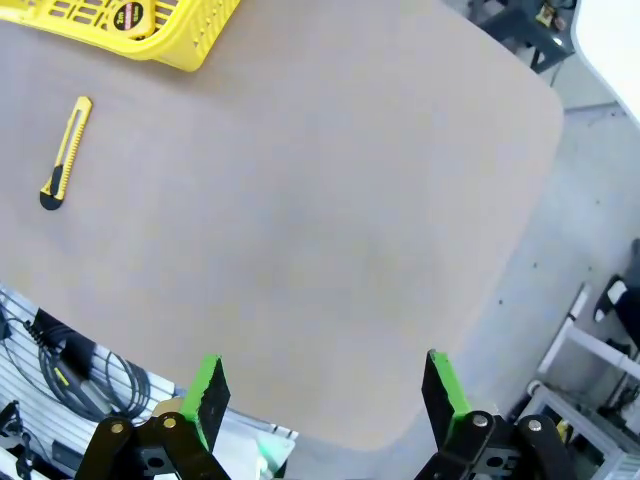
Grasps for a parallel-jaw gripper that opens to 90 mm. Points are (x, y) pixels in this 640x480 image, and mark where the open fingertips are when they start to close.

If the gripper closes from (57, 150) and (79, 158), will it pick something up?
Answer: Yes

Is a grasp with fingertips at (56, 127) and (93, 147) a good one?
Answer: Yes

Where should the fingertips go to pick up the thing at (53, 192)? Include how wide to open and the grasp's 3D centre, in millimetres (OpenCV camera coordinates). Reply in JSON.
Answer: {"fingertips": [[55, 148], [80, 162]], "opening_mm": 45, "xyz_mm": [-306, -115, 356]}

